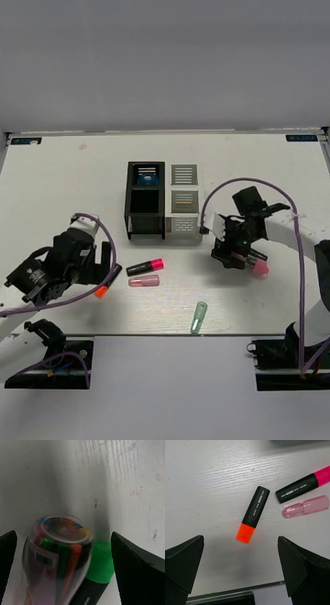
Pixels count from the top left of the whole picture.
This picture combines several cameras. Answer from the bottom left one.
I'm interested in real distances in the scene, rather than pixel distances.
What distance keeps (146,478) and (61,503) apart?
6.7 cm

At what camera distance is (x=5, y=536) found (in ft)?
0.42

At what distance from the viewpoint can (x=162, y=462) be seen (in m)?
0.13

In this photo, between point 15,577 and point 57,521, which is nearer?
point 57,521

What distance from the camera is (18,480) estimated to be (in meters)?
0.13

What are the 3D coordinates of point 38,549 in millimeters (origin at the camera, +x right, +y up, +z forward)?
(-26, -16, 106)

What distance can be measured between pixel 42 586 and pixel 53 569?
0.02 m

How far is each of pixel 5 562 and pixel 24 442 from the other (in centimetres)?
8.5

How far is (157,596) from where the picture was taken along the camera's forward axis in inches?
2.90

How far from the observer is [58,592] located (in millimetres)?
119

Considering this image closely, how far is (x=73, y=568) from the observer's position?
11.2 cm

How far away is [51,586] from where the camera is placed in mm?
115

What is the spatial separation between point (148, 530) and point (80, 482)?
0.07 m

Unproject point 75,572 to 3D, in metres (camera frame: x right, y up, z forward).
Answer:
(-0.005, -0.031, 0.115)

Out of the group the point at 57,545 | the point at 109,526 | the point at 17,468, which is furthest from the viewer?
the point at 109,526

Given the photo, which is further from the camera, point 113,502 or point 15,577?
point 15,577

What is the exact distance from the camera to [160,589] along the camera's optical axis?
2.80 inches

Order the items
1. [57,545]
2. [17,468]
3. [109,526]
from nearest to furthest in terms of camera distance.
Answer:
[57,545]
[17,468]
[109,526]

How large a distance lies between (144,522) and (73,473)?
0.07 meters

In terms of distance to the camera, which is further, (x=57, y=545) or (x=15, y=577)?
(x=15, y=577)

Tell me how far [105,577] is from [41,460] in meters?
0.11

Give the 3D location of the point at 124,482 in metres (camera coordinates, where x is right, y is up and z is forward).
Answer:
(0.032, 0.030, 0.139)

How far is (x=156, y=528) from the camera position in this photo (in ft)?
0.52
